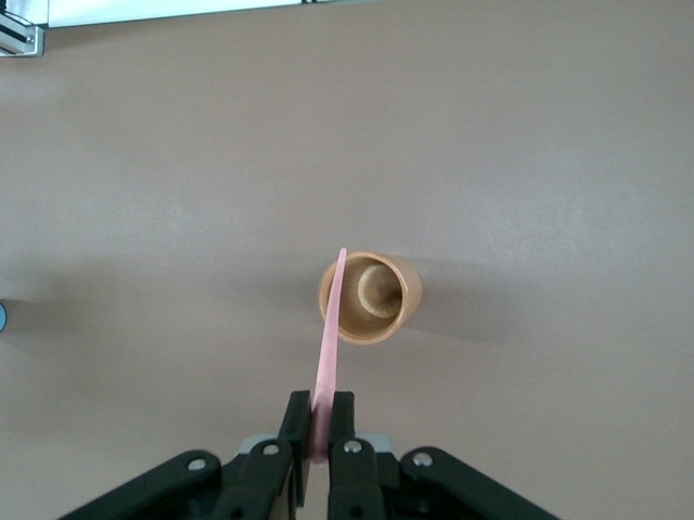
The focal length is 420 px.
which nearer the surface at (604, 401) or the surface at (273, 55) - The surface at (604, 401)
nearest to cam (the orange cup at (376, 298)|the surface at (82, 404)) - The orange cup at (376, 298)
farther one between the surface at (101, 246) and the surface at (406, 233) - The surface at (101, 246)
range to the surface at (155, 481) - 102 millimeters
